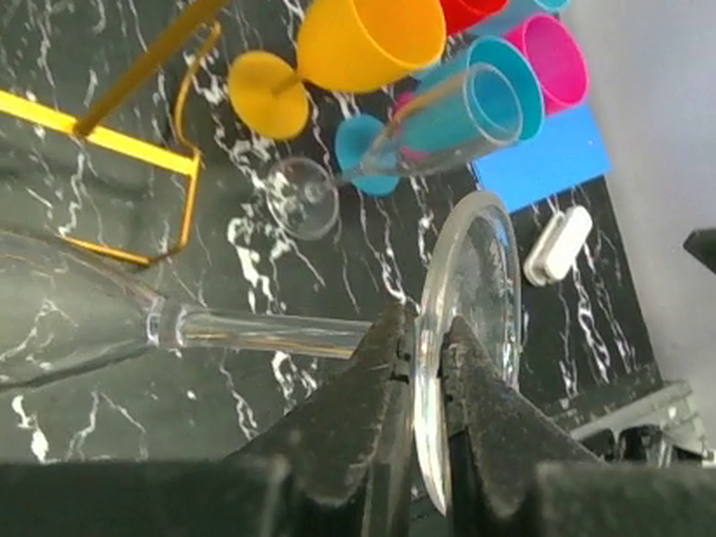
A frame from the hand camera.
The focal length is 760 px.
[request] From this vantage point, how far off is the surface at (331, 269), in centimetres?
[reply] 62.4 cm
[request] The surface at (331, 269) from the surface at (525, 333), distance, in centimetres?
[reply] 24.2 cm
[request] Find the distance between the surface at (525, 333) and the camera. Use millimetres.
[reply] 758 mm
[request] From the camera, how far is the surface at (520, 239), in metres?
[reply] 0.784 m
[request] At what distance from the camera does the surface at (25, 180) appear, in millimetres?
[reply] 490 mm
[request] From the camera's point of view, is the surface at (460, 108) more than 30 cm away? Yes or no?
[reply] yes
